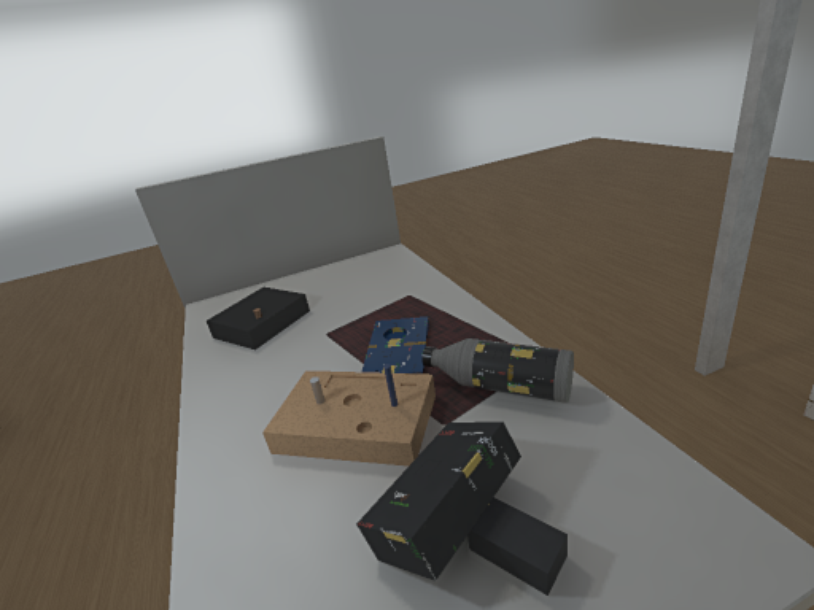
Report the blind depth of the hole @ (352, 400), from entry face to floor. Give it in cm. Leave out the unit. 0.9
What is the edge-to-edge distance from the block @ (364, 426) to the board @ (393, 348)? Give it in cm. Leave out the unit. 2.5
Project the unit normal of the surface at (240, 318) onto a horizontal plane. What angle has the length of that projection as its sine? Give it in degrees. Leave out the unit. 0
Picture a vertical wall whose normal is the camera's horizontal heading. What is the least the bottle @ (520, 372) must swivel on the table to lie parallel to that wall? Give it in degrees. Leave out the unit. 25
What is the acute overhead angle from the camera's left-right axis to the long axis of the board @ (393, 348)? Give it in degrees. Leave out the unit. 85
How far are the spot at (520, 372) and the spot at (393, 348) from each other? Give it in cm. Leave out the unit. 24.0
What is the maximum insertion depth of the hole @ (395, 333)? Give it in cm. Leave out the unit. 1.0
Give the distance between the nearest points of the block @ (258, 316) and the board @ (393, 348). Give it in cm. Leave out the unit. 17.5
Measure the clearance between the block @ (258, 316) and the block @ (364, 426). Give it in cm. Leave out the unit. 19.4
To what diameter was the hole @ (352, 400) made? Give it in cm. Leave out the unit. 2.5
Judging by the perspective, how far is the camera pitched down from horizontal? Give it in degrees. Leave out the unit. 28
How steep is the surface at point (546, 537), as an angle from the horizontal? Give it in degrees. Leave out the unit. 0
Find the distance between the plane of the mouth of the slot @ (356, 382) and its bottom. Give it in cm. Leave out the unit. 0.4
